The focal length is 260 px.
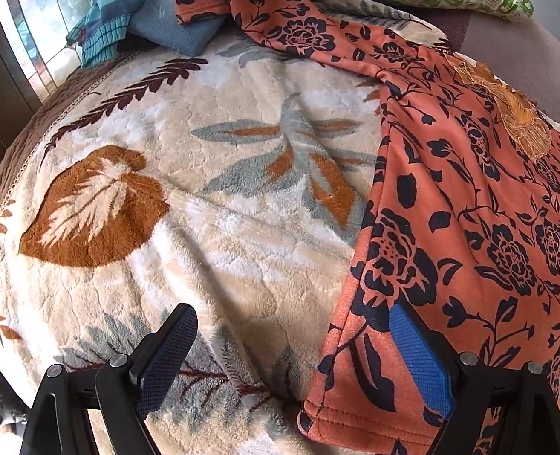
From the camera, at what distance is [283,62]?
0.279 meters

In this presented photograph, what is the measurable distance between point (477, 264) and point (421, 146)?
119mm

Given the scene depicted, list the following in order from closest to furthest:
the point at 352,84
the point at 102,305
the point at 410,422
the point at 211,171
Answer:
the point at 410,422
the point at 102,305
the point at 211,171
the point at 352,84

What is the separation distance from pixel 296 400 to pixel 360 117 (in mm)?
249

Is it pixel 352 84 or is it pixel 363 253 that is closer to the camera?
pixel 363 253

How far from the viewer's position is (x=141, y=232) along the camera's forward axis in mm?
172

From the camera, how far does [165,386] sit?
7.5 cm

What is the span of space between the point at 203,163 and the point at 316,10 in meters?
0.279

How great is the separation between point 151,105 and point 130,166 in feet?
0.304

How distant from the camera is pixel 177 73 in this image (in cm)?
27.3

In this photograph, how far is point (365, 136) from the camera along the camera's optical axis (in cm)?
22.9

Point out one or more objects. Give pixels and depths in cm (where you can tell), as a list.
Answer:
- striped teal garment [111,12]
- blue cushion [171,21]: 25.6 cm
- leaf-patterned blanket [188,205]: 18.0 cm

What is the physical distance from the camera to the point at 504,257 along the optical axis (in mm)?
177

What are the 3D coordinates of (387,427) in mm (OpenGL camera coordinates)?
(61, -117, -113)

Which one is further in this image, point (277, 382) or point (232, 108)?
point (232, 108)

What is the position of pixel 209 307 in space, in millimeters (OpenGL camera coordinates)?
(-41, -46, -146)

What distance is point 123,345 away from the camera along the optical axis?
0.142m

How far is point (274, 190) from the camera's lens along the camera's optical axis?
0.636 ft
